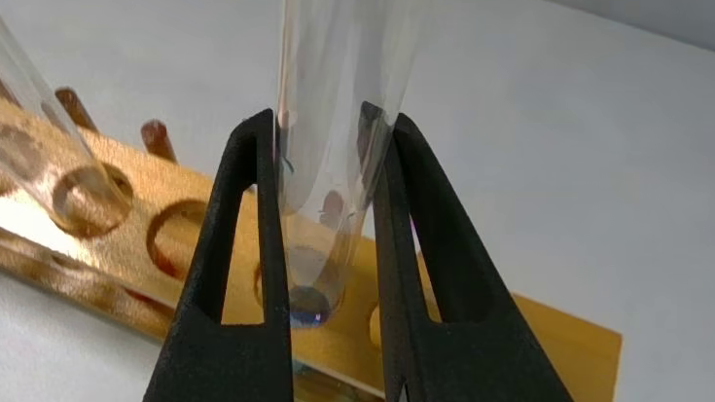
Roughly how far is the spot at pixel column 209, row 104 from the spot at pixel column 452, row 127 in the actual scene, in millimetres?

108 mm.

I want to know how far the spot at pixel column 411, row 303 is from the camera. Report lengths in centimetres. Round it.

10 cm.

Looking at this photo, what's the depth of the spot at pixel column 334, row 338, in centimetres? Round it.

16 cm.

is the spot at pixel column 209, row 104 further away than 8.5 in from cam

Yes.

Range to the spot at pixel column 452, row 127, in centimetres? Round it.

28 cm.

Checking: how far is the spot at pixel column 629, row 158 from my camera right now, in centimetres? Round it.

29 cm.

